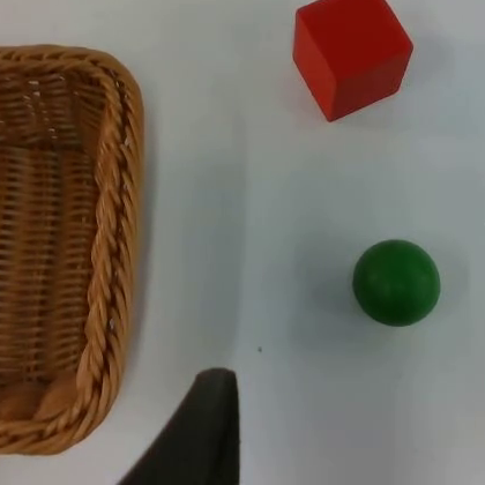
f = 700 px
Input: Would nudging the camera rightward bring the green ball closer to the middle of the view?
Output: yes
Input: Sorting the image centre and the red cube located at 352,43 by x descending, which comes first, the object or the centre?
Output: the object
